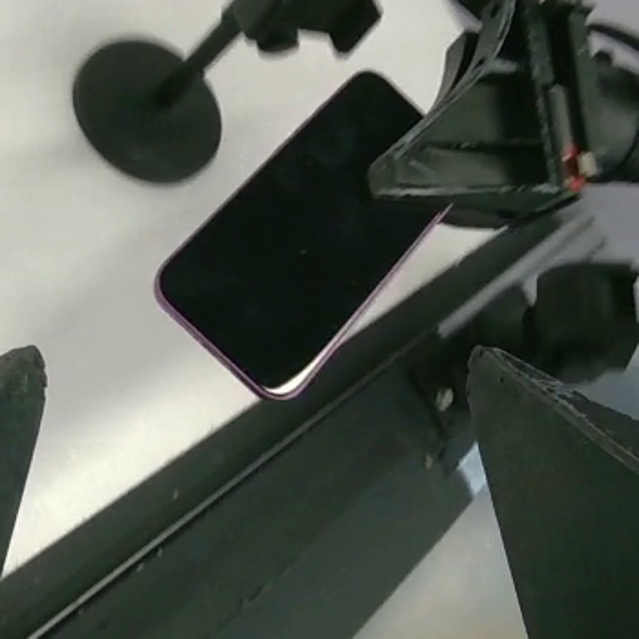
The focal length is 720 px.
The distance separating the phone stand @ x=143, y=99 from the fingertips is 38 cm.
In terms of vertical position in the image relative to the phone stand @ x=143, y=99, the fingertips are further down.
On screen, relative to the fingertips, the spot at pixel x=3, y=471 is lower.
